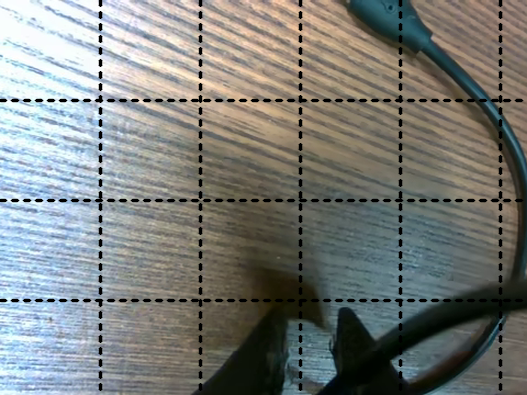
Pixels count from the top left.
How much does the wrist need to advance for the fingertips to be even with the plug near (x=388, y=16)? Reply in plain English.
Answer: The along-axis distance from the fingertips to the plug near (x=388, y=16) works out to 2.9 cm.
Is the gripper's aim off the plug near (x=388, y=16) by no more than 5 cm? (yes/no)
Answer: No
